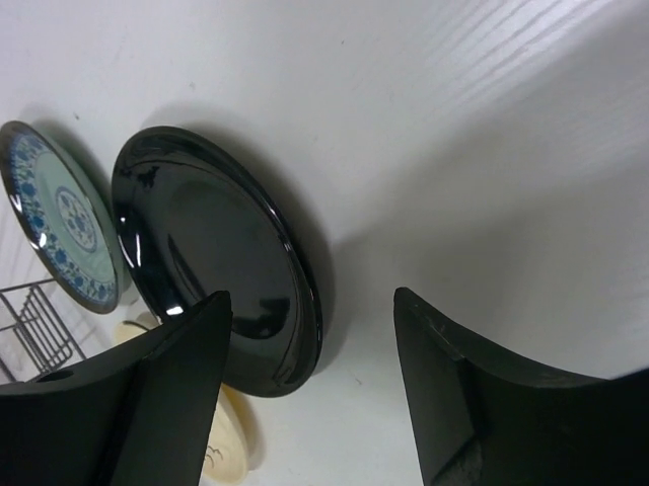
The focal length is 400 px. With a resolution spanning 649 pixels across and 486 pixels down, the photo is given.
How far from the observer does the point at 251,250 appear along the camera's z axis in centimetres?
19.3

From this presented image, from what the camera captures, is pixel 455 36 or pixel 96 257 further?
pixel 96 257

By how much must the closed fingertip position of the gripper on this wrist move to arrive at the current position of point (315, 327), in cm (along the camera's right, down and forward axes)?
(0.1, 1.6, 2.5)

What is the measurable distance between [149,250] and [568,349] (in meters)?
0.219

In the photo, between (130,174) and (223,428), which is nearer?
(130,174)

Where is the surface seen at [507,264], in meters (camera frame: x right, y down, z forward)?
(0.059, 0.006, 0.130)

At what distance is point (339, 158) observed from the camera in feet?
0.494

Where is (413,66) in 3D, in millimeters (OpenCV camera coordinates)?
(26, -55, 122)

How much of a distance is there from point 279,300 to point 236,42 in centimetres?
11.3

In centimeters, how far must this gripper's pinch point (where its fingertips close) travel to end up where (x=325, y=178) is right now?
4.7

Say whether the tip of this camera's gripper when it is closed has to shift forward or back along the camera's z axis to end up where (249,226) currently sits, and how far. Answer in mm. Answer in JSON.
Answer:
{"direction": "forward", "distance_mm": 36}

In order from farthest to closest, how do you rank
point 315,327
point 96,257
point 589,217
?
1. point 96,257
2. point 315,327
3. point 589,217

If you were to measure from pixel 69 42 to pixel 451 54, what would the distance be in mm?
216

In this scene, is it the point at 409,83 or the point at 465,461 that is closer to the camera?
the point at 465,461

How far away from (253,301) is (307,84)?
113 mm

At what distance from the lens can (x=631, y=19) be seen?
9.1 cm

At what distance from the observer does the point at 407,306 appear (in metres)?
0.123

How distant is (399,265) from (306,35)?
8.9 centimetres

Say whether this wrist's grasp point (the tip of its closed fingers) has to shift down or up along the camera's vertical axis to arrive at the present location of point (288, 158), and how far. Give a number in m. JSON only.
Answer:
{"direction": "up", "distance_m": 0.055}

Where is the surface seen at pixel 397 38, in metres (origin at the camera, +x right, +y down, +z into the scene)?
(0.021, -0.063, 0.121)

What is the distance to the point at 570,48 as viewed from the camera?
0.323ft

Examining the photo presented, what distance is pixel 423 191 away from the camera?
0.137 meters

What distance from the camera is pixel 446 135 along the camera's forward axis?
0.124 meters

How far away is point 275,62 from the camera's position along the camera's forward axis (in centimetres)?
14.9

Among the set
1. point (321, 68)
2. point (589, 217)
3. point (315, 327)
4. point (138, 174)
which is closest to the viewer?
point (589, 217)

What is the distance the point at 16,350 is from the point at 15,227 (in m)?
0.397

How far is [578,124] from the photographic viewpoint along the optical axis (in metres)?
0.104
